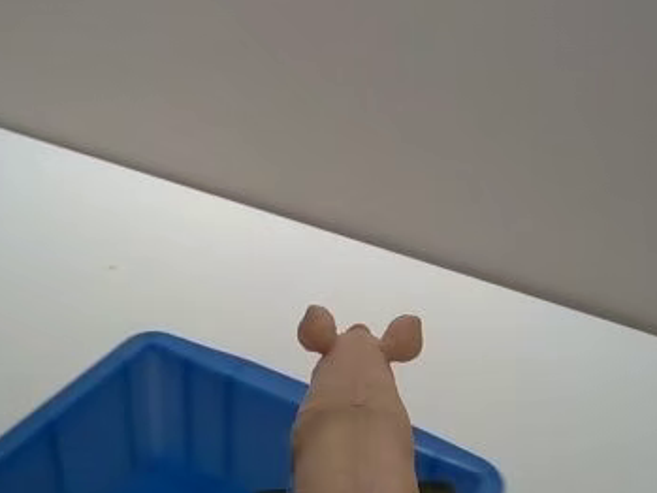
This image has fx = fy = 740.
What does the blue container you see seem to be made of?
It seems to be made of plastic.

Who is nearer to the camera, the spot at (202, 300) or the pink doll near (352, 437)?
The pink doll near (352, 437)

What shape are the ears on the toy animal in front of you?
Rounded, with slightly pointed tips

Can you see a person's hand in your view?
No, no hand is visible.

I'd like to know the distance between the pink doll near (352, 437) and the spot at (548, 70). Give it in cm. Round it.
38 cm

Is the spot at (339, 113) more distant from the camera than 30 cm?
Yes

